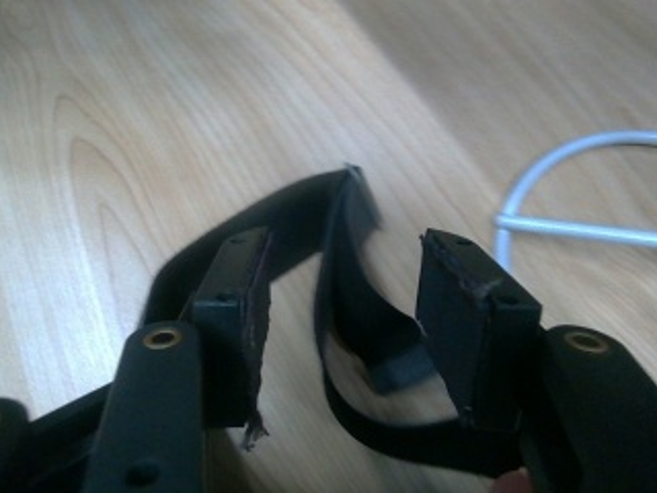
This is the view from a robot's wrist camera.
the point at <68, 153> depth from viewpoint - 19 cm
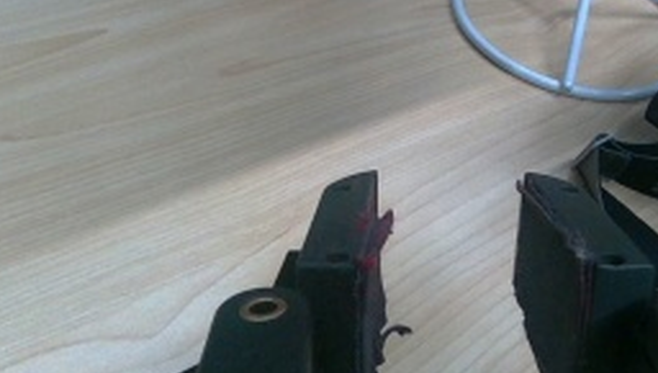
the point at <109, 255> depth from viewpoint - 21 cm
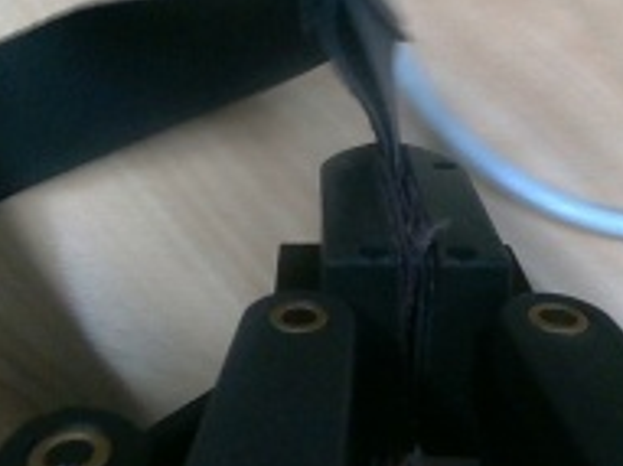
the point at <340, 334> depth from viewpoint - 7 cm
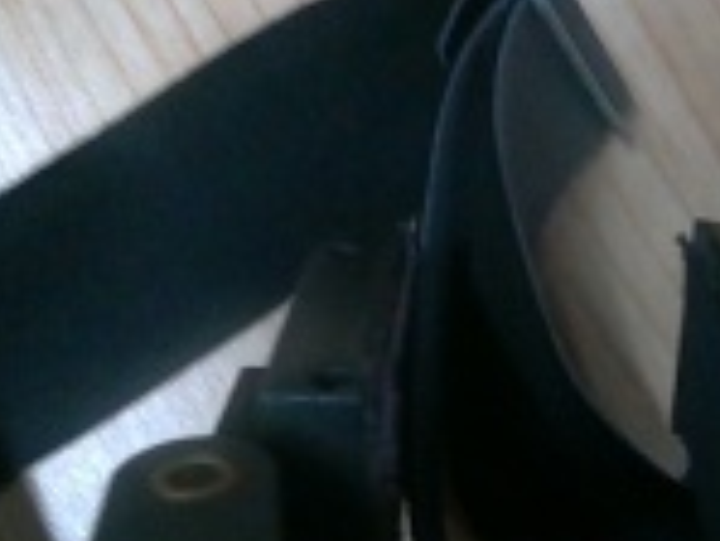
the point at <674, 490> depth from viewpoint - 10 cm
